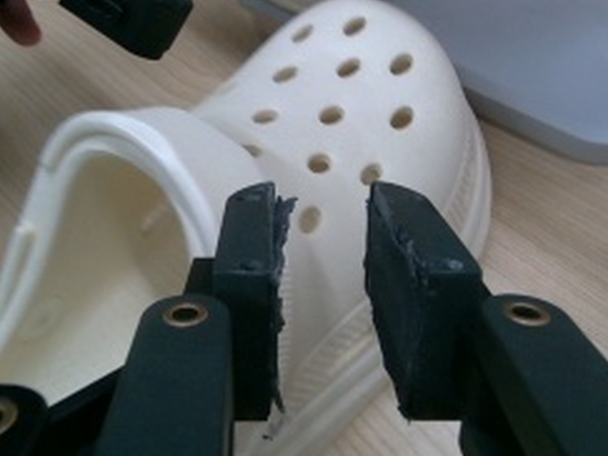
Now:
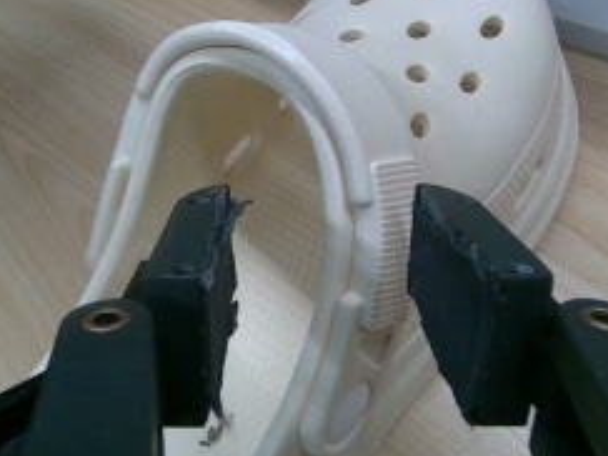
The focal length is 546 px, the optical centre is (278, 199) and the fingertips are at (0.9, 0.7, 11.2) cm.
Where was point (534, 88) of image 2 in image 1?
[434, 185]
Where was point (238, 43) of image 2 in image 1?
[127, 138]
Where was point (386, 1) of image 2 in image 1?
[306, 81]
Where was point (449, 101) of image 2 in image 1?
[345, 195]
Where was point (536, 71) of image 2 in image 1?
[440, 168]
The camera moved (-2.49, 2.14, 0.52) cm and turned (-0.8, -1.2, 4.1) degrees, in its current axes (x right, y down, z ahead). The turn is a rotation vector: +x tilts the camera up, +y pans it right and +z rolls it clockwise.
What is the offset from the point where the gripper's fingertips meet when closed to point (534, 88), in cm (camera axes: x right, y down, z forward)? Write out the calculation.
Match in image 1: (434, 185)
Lens distortion: small
Corrected for the turn = (434, 185) rotated by (0.8, 1.2, -4.1) degrees = (445, 166)
Disparity in x = 445 − 534 = -89 px
Pixels from centre = 445 − 278 = 167 px
Depth = (focal length × move right − pixels from centre × move ahead) ÷ disparity = (546 × (-2.49) − 167 × 0.52) ÷ (-89) = (-1359.54 − 86.84) ÷ (-89) = -1446.38 ÷ (-89) = 16.3 cm
Right of the camera = (x − centre x) × depth ÷ focal length = (534 − 278) × 16.3 ÷ 546 = 7.6 cm
Down from the camera = (y − centre y) × depth ÷ focal length = (88 − 199) × 16.3 ÷ 546 = -3.3 cm
From the fingertips = (right, down, depth) − fingertips = (7.6, -3.3, 16.3) − (0.9, 0.7, 11.2) = (6.7, -4.0, 5.1) cm
Between the fingers? no
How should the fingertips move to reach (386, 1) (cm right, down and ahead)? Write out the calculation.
Match in image 1: (306, 81)
Lens distortion: small
Corrected for the turn = (306, 81) rotated by (0.8, 1.2, -4.1) degrees = (309, 71)
Disparity in x = 309 − 386 = -77 px
Pixels from centre = 309 − 278 = 31 px
Depth = (focal length × move right − pixels from centre × move ahead) ÷ disparity = (546 × (-2.49) − 31 × 0.52) ÷ (-77) = (-1359.54 − 16.12) ÷ (-77) = -1375.66 ÷ (-77) = 17.9 cm
Right of the camera = (x − centre x) × depth ÷ focal length = (386 − 278) × 17.9 ÷ 546 = 3.5 cm
Down from the camera = (y − centre y) × depth ÷ focal length = (1 − 199) × 17.9 ÷ 546 = -6.5 cm
From the fingertips = (right, down, depth) − fingertips = (3.5, -6.5, 17.9) − (0.9, 0.7, 11.2) = (2.6, -7.2, 6.7) cm
Between the fingers? no
